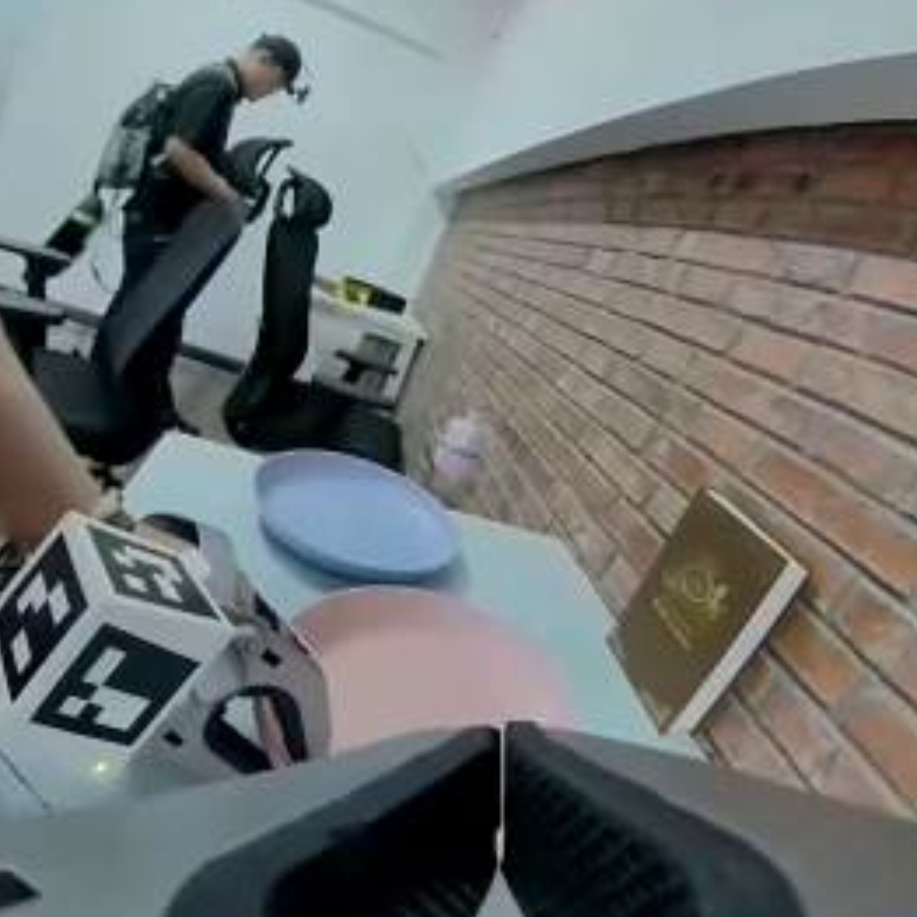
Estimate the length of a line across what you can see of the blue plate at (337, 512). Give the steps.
Physical span ≈ 26.3 cm
Edges: (257, 485), (456, 552)
Span in the image = √((456 - 257)² + (552 - 485)²) = 210 px
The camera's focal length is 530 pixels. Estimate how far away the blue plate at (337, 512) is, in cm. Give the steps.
Distance from the camera = focal length × physical span / span in the image = 530 × 26.3 / 210 = 66.4 cm
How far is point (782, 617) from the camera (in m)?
0.494
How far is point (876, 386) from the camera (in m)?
0.468
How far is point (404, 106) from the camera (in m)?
2.800
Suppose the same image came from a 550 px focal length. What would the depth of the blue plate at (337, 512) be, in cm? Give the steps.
Distance from the camera = focal length × physical span / span in the image = 550 × 26.3 / 210 = 68.9 cm
